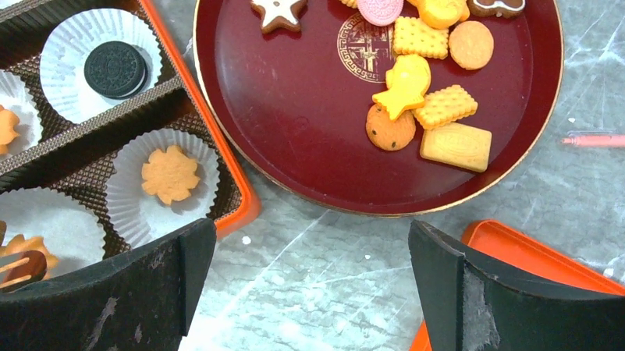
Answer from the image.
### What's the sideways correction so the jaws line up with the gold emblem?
right: 39 millimeters

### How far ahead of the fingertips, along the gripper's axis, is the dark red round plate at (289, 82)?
170 millimeters

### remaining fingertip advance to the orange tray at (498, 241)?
62 millimeters

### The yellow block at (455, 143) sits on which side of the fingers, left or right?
right

